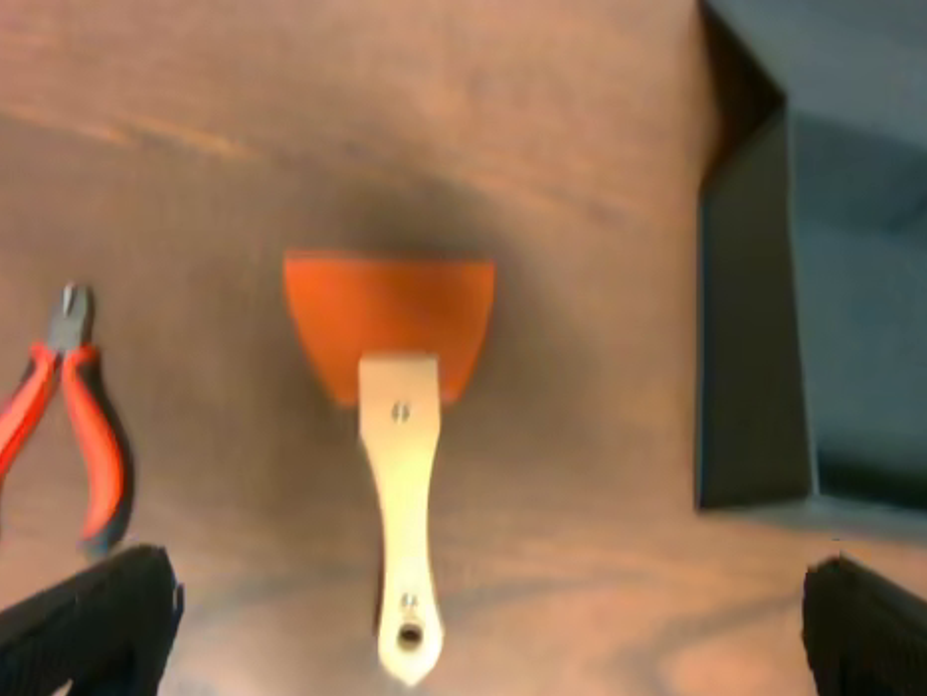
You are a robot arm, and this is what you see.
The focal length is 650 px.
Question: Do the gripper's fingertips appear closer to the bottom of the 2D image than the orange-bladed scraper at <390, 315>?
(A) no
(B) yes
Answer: B

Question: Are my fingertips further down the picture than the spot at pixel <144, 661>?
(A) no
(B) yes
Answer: A

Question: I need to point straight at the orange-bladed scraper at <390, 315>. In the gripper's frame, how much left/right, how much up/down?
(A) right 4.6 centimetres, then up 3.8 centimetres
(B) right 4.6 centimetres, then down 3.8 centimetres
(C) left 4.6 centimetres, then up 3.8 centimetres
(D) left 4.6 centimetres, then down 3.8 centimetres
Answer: D

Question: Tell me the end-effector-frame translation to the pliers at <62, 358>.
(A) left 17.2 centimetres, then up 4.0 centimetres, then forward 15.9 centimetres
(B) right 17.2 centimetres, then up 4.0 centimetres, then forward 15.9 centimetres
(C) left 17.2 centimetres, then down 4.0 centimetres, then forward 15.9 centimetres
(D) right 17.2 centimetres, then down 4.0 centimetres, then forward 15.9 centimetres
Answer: C

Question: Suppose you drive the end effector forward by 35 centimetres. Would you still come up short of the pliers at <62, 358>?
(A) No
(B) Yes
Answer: A

